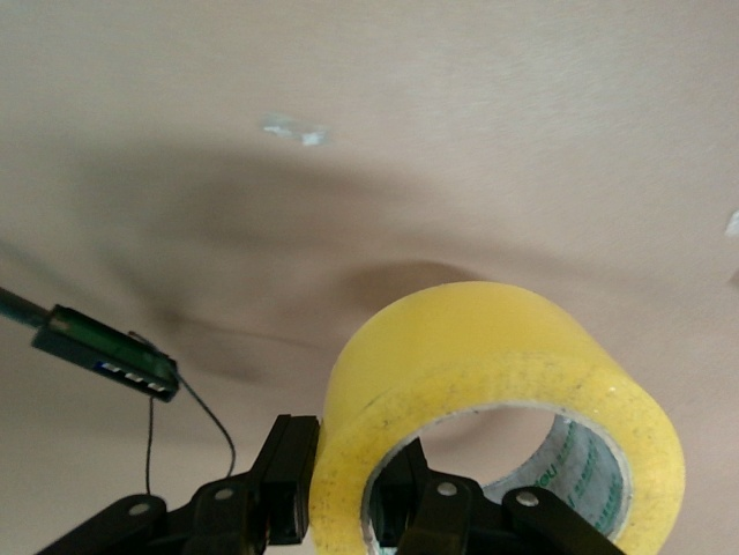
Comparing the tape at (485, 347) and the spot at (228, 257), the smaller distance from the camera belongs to the tape at (485, 347).
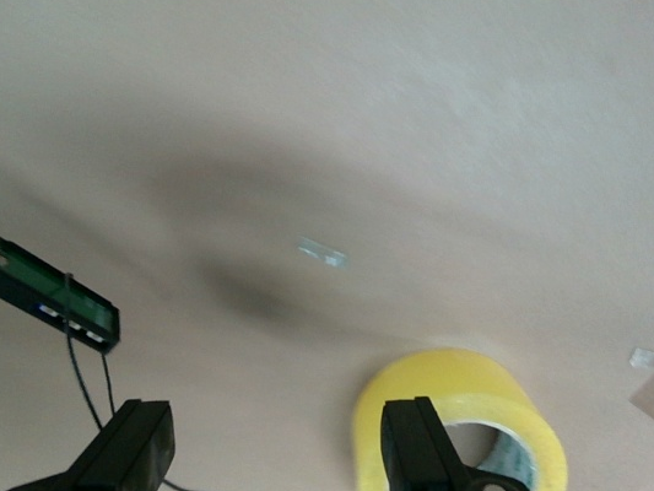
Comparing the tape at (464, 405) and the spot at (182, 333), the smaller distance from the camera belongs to the tape at (464, 405).
